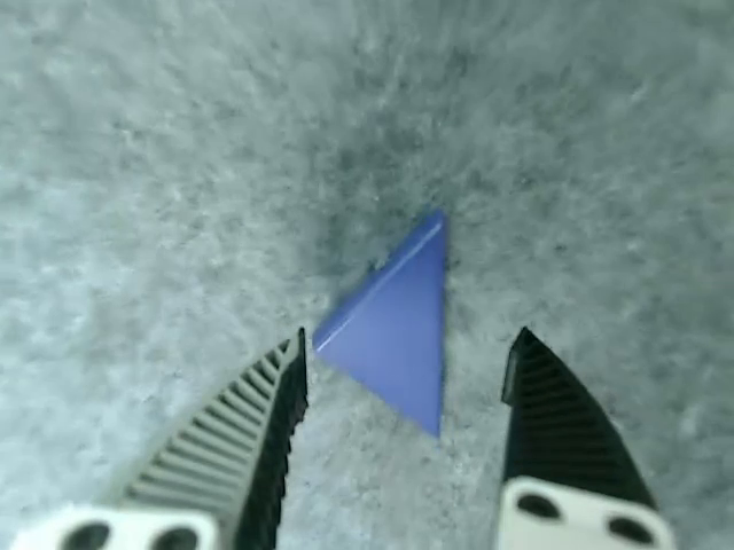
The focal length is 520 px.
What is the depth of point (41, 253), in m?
0.13
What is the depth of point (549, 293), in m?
0.14
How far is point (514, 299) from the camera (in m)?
0.14
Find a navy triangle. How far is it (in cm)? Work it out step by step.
Location: (396, 327)
Endpoints: (325, 319), (444, 323)
Apparent span = sqrt((444 - 325)^2 + (323 - 319)^2) = 119 px
Real span ≈ 3.2 cm
Depth = focal length * real span / apparent span = 520 * 3.2 / 119 = 14.0 cm
